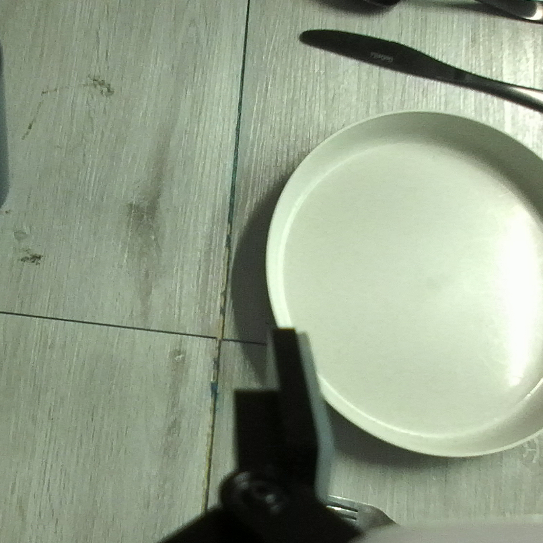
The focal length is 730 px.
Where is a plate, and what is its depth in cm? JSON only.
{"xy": [436, 264], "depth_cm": 52.8}
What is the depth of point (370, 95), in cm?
55.5
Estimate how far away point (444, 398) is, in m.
0.506
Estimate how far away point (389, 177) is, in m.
0.538
